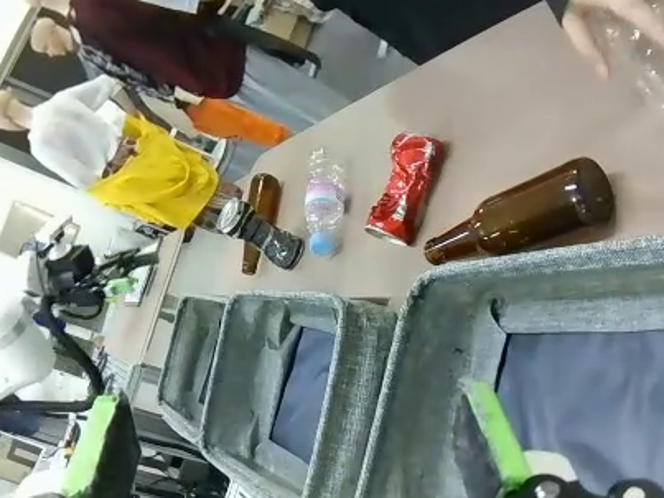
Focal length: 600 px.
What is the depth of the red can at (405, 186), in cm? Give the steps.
Real size ≈ 12.1 cm
Edges: (388, 239), (422, 136)
Apparent size = √((422 - 388)² + (239 - 136)²) = 108 px
Distance from the camera = focal length × real size / apparent size = 600 × 12.1 / 108 = 67.2 cm
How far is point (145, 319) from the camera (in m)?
2.495
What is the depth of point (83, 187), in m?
2.516
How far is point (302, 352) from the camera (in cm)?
77.1
